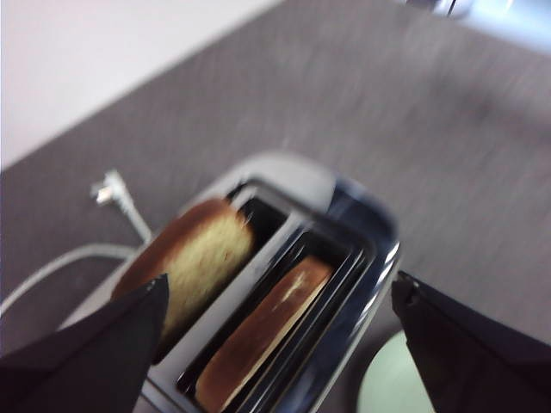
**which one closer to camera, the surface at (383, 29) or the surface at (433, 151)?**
Closer: the surface at (433, 151)

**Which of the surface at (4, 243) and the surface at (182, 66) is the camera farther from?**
That would be the surface at (182, 66).

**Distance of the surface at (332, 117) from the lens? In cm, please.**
About 61.1 cm from the camera.

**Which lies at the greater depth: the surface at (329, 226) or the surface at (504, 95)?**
That's the surface at (504, 95).

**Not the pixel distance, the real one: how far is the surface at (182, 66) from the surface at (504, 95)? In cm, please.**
53.6 cm

